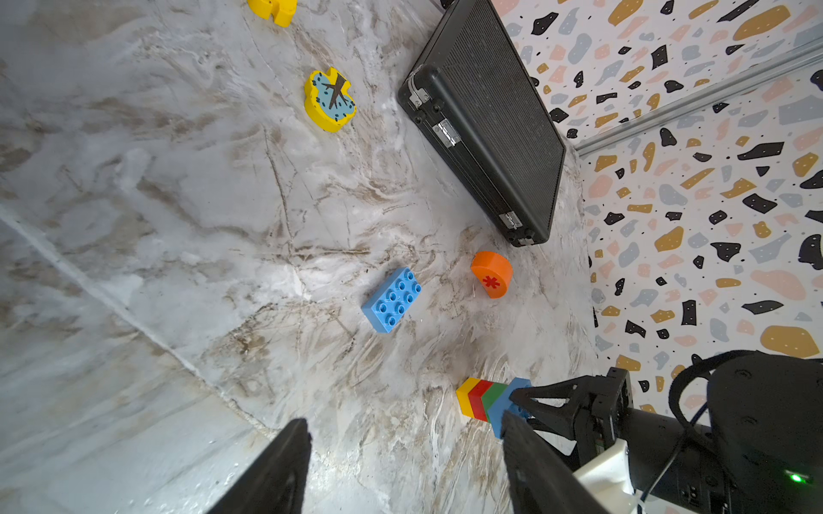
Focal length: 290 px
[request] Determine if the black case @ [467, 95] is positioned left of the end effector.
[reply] nope
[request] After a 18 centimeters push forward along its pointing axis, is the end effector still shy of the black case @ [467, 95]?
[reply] yep
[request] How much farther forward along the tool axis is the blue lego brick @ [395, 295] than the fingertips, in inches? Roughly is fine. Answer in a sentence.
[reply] Depth-wise, along the approach, the blue lego brick @ [395, 295] lies in front of the fingers by 7 inches.
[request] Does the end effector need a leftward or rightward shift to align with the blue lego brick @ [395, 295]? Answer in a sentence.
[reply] To reach the blue lego brick @ [395, 295], the hand has to go left.
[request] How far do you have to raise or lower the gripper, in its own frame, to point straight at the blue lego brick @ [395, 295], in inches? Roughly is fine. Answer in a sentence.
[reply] In the gripper frame, the vertical correction needed to align with the blue lego brick @ [395, 295] is 3 inches down.
